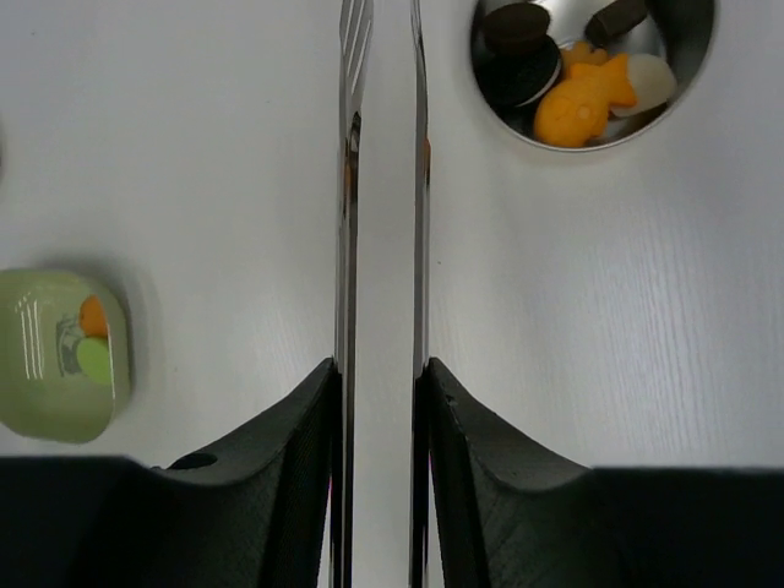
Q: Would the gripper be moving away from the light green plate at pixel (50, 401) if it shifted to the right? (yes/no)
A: yes
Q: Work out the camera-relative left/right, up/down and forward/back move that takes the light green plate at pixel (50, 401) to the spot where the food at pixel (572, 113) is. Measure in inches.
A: right 15.8 inches, then up 7.5 inches, then back 6.8 inches
